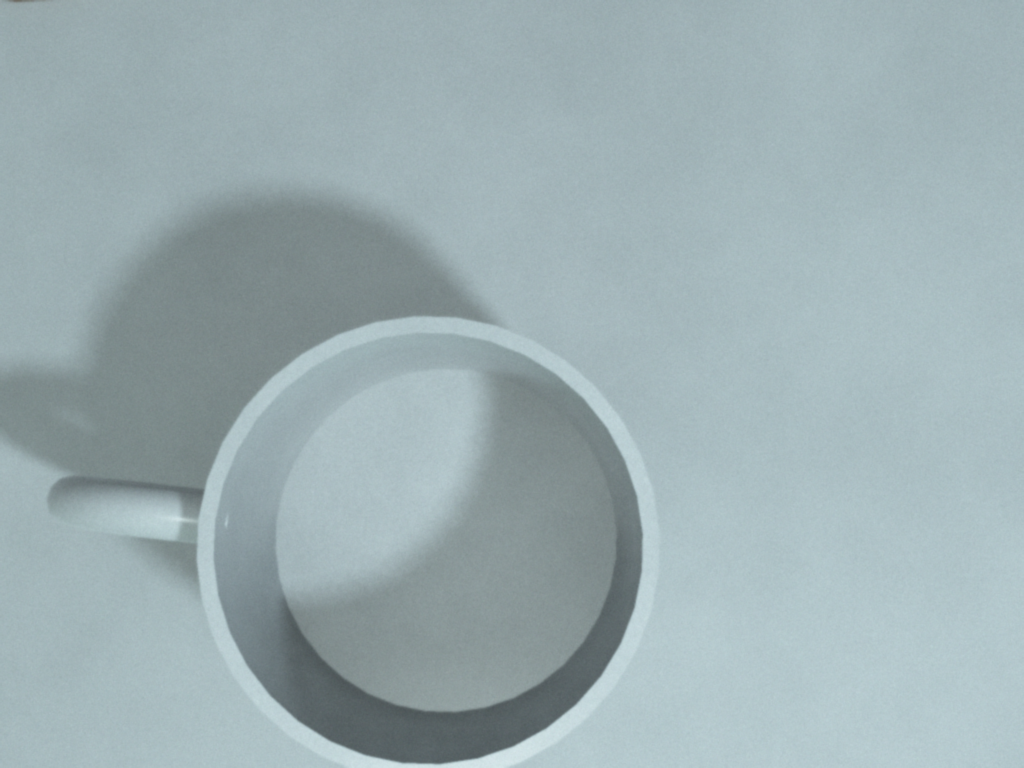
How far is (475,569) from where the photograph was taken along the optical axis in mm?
343

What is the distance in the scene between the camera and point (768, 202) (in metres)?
0.354

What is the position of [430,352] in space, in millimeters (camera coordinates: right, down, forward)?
(-17, -6, 310)

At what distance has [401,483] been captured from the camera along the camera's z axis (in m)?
0.345

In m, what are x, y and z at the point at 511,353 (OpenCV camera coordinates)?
(0.000, -0.006, 0.283)

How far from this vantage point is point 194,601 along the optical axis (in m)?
0.347

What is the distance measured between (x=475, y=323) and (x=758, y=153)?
110 millimetres

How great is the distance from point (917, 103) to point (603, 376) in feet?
0.321

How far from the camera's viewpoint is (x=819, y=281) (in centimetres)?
35.3

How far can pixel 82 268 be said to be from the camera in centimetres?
35.3

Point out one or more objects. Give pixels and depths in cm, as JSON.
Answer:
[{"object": "mug", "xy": [414, 545], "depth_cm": 34.4}]

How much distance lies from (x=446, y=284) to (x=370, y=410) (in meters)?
0.034

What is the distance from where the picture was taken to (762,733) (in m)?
0.344

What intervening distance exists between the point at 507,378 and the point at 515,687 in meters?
0.069

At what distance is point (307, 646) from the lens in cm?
33.7
